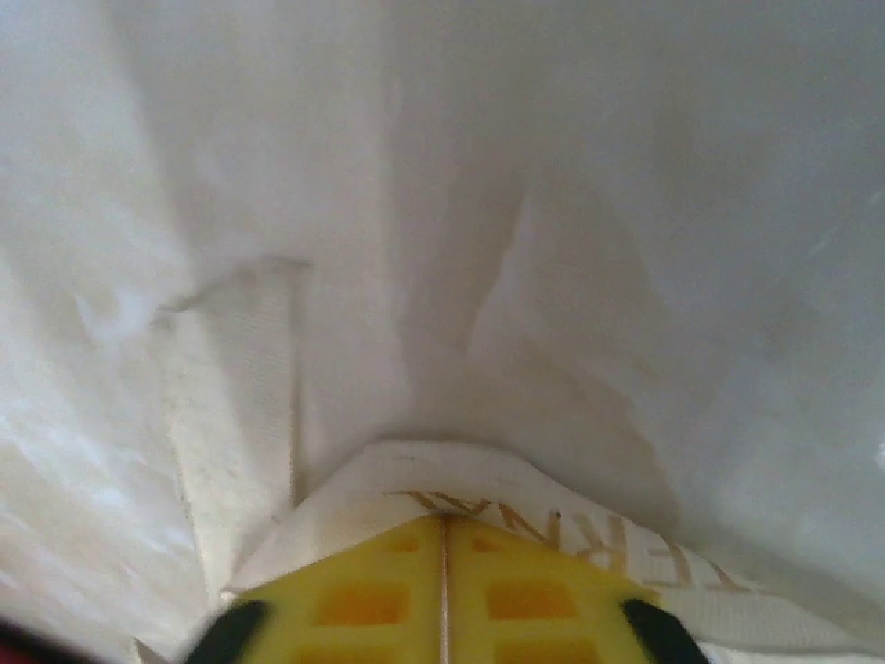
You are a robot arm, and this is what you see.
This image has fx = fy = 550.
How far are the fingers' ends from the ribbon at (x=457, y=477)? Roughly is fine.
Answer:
2 cm
